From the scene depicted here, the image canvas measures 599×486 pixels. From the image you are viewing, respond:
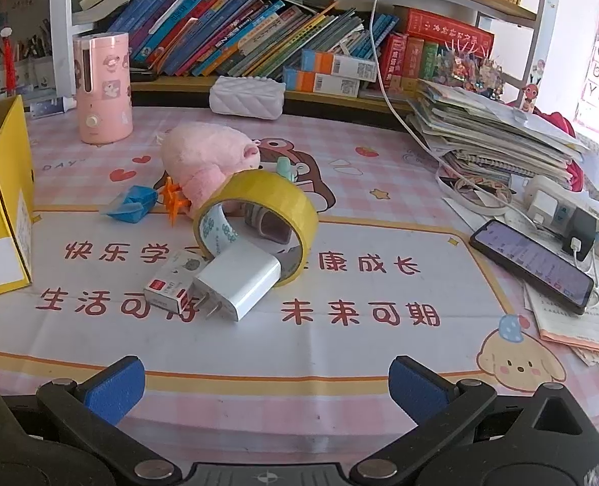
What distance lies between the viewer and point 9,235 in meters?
0.227

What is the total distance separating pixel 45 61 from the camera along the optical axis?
2.260 feet

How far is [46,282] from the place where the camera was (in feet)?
0.871

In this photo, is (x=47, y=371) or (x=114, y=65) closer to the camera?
(x=47, y=371)

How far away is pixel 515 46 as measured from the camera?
80.5 centimetres

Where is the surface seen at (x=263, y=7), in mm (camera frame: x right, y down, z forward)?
(-57, -457, 628)

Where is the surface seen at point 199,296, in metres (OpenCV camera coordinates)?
(-0.076, 0.041, 0.279)

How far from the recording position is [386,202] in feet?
1.479

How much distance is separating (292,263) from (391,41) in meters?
0.601

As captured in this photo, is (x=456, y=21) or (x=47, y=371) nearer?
(x=47, y=371)

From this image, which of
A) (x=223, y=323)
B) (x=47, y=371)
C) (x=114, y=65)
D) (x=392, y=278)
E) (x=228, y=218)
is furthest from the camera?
(x=114, y=65)

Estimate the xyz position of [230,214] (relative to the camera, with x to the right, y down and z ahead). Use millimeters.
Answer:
(-68, -29, 373)

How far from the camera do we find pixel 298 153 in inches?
20.88

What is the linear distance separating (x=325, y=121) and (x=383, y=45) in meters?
0.222

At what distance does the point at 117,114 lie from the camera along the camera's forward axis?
48.1 centimetres

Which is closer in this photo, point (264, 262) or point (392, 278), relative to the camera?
point (264, 262)

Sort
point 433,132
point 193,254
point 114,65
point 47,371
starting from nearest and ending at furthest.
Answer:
point 47,371, point 193,254, point 114,65, point 433,132

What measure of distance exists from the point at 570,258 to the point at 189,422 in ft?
1.577

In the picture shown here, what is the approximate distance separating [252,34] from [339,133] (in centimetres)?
27.5

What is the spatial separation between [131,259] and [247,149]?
0.170m

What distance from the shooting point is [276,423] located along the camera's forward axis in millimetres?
210

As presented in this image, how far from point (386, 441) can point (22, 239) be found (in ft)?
1.054

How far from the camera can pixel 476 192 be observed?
0.510 meters
